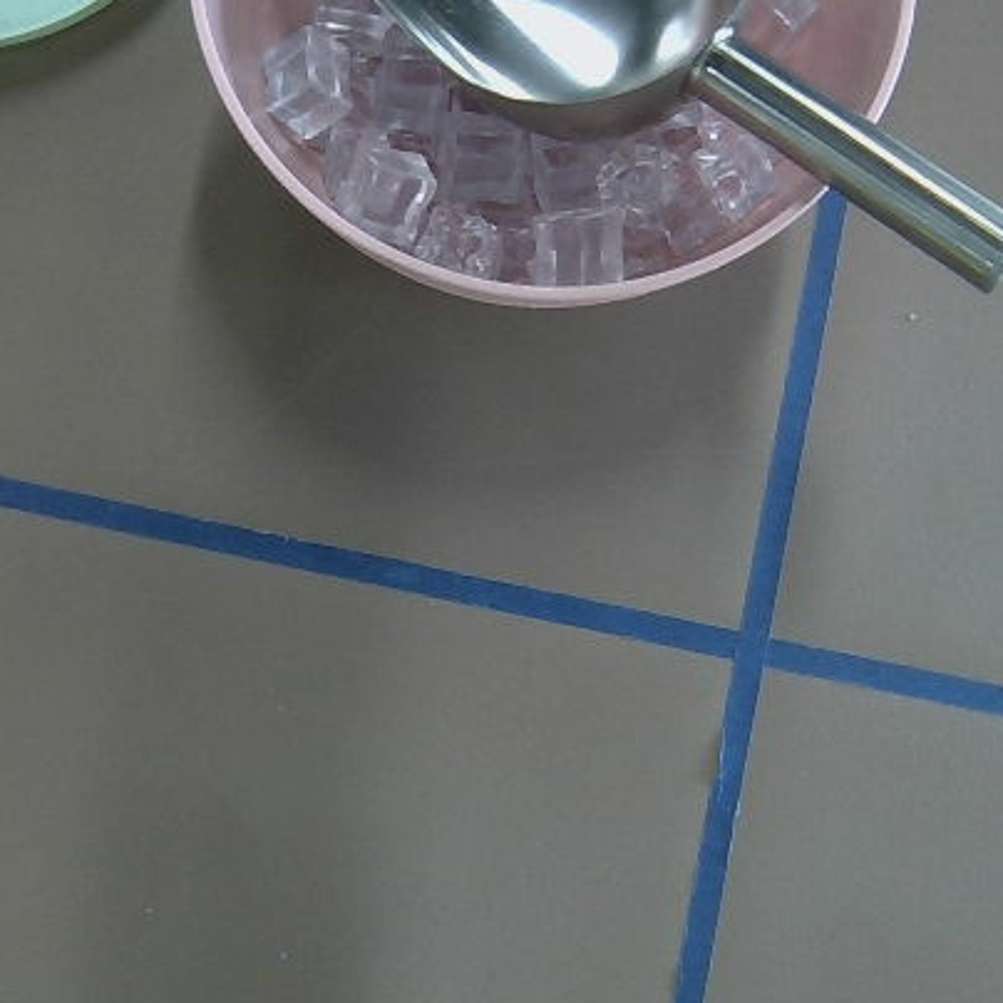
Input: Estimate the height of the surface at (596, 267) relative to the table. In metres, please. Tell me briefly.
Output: It's 0.053 m up.
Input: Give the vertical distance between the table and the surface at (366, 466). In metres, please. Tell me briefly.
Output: It's 0.000 m up.
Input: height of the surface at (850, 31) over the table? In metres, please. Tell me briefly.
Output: Its height is 0.065 m.
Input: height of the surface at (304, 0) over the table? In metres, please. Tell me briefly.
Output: It's 0.049 m up.
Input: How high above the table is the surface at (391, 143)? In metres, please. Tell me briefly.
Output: Its height is 0.047 m.
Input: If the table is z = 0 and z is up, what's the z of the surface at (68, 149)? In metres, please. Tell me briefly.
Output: It's 0.000 m up.
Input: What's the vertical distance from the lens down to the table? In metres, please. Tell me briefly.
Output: It's 0.388 m up.
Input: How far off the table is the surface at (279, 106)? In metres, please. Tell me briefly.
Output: Its height is 0.063 m.
